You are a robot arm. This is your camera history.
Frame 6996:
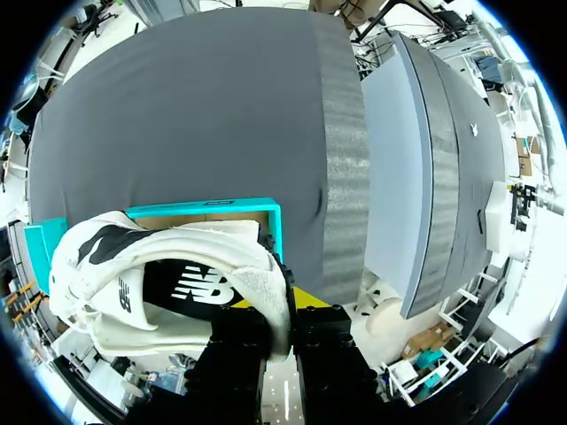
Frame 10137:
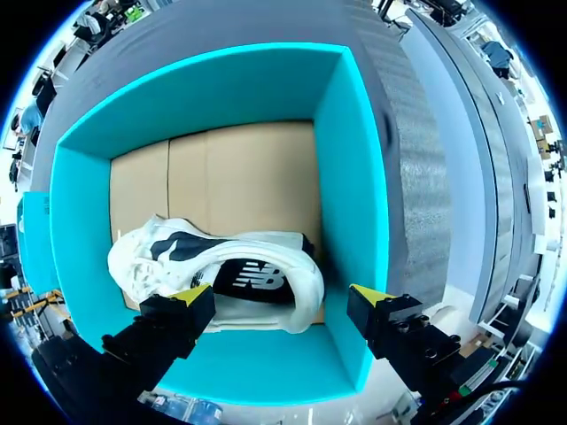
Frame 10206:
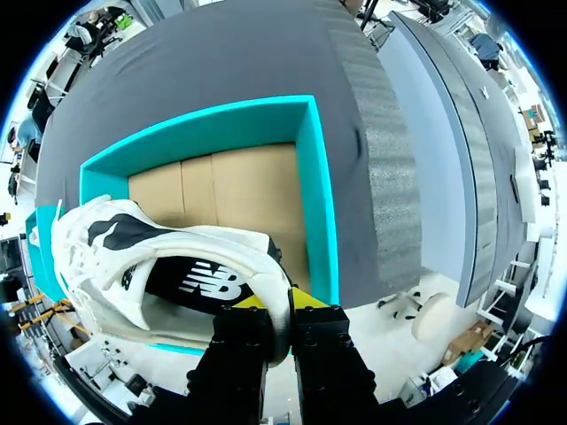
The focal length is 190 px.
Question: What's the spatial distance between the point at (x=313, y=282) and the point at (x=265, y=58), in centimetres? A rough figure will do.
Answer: Approx. 46 cm.

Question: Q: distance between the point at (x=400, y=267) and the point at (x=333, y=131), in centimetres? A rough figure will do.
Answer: Approx. 31 cm.

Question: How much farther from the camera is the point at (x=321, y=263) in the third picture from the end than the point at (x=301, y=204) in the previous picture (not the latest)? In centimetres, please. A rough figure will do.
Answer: 24 cm.

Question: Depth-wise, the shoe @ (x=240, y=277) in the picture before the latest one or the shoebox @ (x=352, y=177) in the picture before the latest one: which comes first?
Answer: The shoebox.

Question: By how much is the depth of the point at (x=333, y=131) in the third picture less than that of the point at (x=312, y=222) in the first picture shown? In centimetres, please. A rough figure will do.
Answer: 14 cm.

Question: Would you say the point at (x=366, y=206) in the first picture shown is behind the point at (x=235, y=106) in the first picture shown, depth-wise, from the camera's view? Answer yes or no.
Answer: Yes.

